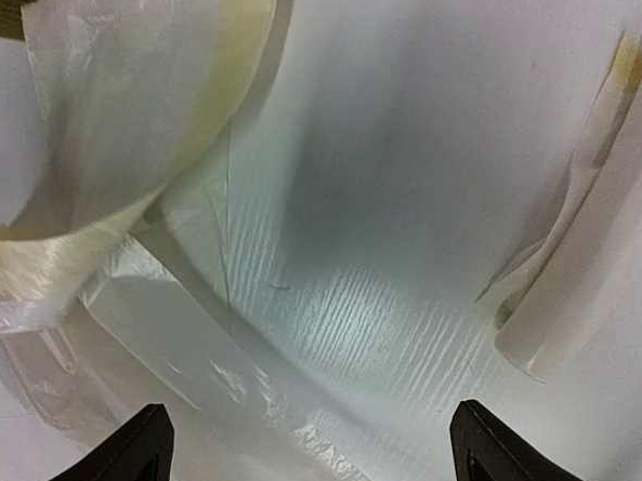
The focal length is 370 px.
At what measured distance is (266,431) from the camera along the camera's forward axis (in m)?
0.205

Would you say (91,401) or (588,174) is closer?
(588,174)

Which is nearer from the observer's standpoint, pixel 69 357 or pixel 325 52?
pixel 325 52

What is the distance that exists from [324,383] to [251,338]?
0.046 meters

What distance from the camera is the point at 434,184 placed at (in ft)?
0.521

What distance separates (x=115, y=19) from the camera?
17.2 cm

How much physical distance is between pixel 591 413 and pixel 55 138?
0.376m

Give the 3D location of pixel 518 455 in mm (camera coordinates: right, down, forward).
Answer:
(42, 46, 63)

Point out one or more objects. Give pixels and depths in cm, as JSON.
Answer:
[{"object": "small folded bag", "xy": [592, 227], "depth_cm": 14.4}, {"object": "table", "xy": [387, 195], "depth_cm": 16.4}]

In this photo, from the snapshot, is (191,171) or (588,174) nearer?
(588,174)

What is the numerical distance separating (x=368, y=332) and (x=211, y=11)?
0.601 ft

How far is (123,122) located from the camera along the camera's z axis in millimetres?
183

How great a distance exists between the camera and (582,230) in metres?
0.146

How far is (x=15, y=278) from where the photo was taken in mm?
124

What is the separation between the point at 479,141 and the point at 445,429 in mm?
153

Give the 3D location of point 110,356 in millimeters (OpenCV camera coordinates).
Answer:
(-144, 80, 220)

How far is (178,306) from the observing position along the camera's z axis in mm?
198

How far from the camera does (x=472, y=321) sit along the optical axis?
0.167 metres
